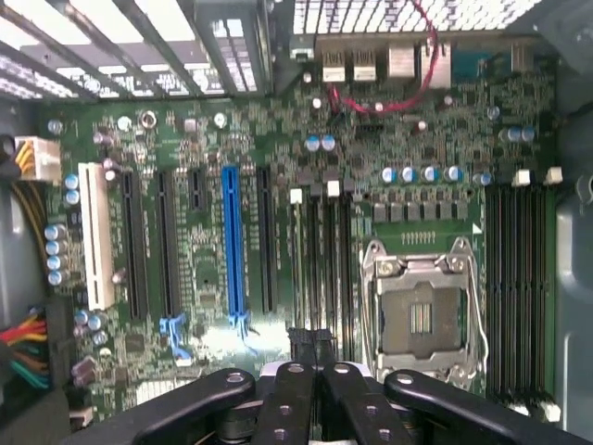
| the surface at [470, 325] depth from viewpoint | 235 millimetres |
| camera depth of the surface at [540, 320] | 236 millimetres |
| further back: the surface at [251, 388] or the surface at [213, 307] | the surface at [213, 307] |
| the surface at [448, 46] z distance from camera | 199 millimetres |
| sensor-to-surface at [467, 213] distance | 227 millimetres |
